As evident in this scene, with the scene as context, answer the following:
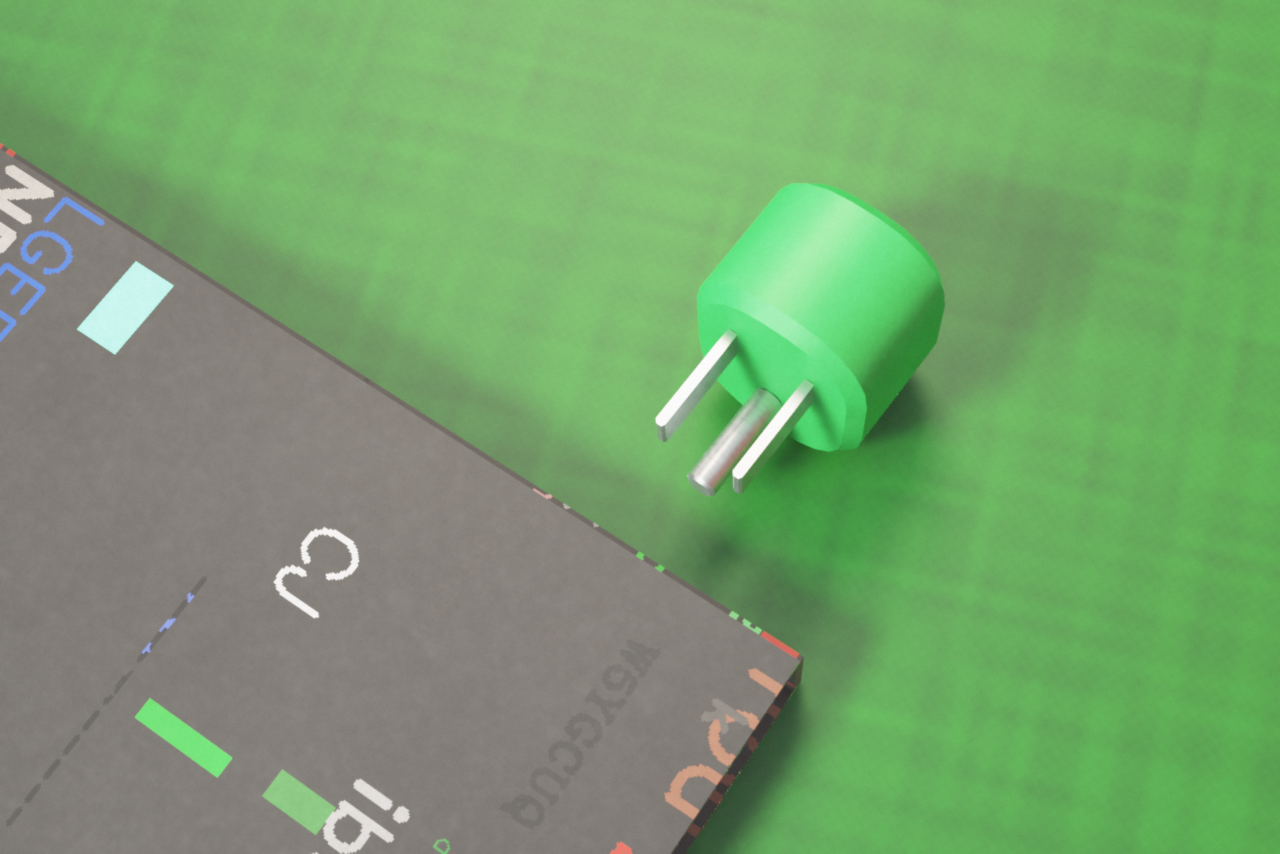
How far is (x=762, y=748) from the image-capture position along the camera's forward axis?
0.257 m

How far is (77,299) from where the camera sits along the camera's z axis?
0.274m

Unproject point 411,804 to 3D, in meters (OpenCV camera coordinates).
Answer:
(-0.030, 0.049, 0.243)

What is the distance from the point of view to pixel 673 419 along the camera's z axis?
0.250 m

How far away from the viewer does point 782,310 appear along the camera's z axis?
0.243 metres

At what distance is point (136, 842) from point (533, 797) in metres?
0.052

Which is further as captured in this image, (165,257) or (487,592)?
(165,257)

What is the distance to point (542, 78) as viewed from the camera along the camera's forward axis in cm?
30.1

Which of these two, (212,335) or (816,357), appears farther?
(212,335)

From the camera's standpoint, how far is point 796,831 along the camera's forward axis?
0.252m

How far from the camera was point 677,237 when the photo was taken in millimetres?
288

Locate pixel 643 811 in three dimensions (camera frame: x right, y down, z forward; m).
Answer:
(0.000, 0.050, 0.241)

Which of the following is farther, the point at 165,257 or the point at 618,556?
the point at 165,257

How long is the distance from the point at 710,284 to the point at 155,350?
0.082 metres

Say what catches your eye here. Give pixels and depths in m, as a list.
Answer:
- charger (808, 330): 0.242 m

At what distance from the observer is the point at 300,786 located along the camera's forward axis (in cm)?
24.4

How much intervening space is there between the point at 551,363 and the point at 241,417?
0.047m
